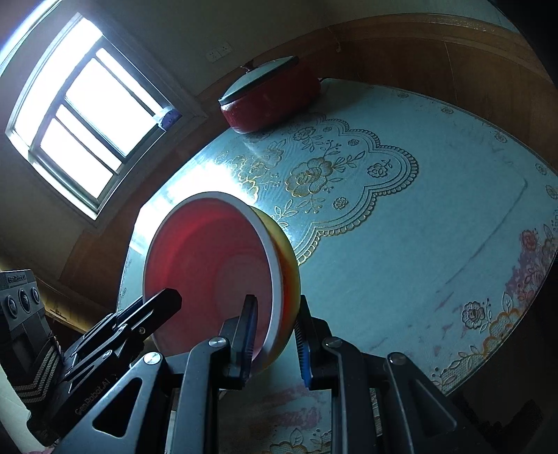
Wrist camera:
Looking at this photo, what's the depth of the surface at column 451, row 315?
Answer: In camera coordinates, the surface at column 451, row 315 has a depth of 13.9 cm.
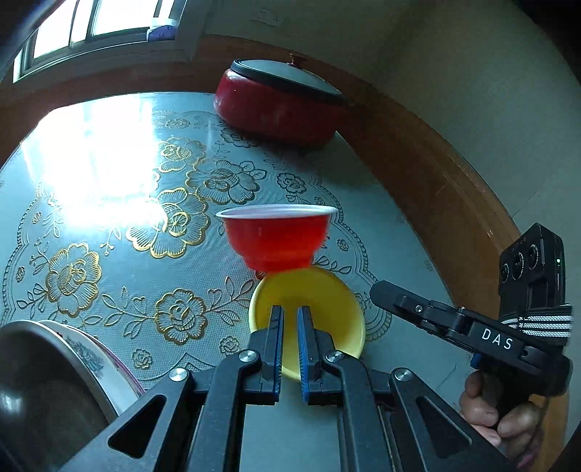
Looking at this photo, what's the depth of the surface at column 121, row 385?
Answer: In camera coordinates, the surface at column 121, row 385 has a depth of 11.3 cm.
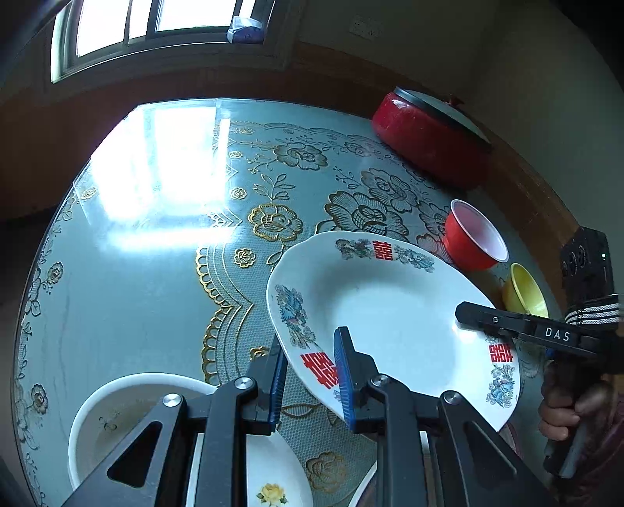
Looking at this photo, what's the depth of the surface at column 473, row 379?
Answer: In camera coordinates, the surface at column 473, row 379 has a depth of 13.4 cm.
